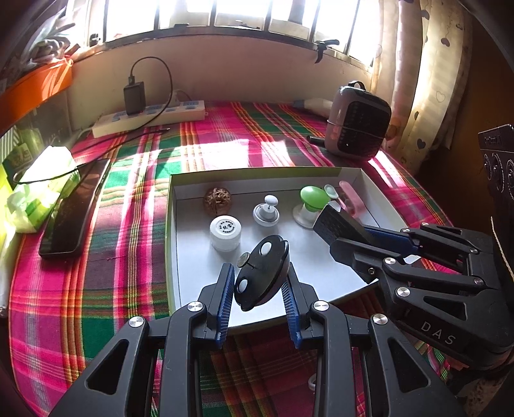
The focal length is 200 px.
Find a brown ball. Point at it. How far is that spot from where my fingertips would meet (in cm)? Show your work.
Where the fingertips would meet: at (256, 269), depth: about 13.1 cm
Brown ball: at (217, 200), depth: about 18.0 cm
Ahead = object depth - fingertip depth = 18.0 - 13.1 = 4.9 cm
Right of the fingertips: about -3.7 cm
Down from the fingertips: about -5.1 cm
Total distance = sqrt(ahead^2 + right^2 + down^2) = sqrt(4.9^2 + (-3.7)^2 + (-5.1)^2) = 8.0 cm
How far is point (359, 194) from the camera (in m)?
0.250
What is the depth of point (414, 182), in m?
0.345
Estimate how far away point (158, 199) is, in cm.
20.2
